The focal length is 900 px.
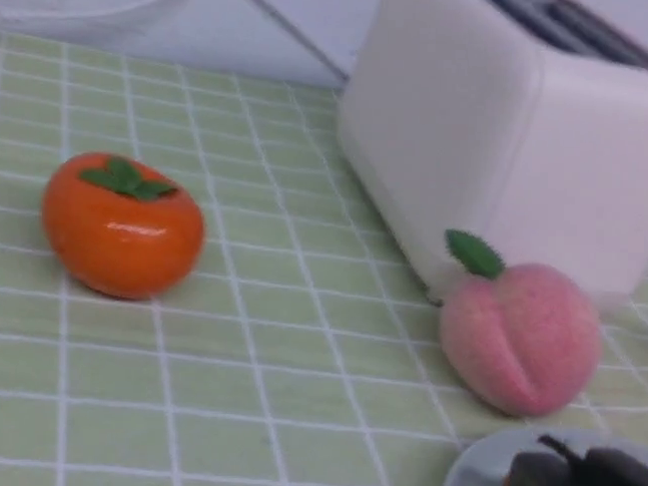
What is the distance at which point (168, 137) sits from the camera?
0.63m

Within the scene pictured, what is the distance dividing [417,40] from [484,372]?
22.7 cm

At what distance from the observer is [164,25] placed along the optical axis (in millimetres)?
747

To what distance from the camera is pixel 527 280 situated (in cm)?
45.6

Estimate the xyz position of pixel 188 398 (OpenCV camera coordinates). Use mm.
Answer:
(-61, 70, 402)

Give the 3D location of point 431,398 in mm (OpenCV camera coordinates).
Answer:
(53, 77, 456)

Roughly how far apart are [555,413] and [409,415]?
8.1 cm

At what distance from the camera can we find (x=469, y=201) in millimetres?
495

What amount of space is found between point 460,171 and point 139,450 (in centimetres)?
23.8

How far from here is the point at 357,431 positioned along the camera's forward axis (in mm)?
419

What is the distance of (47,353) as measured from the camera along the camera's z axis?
399 mm

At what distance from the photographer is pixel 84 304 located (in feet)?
1.43

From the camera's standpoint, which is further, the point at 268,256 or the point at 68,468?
the point at 268,256

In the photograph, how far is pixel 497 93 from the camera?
48.4 centimetres

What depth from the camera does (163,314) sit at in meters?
0.45

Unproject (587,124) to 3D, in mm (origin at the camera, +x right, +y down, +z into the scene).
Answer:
(131, -59, 479)

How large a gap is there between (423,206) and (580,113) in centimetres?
10.2

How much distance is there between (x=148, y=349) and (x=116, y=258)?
4.7cm

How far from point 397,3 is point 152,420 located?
34.2 cm
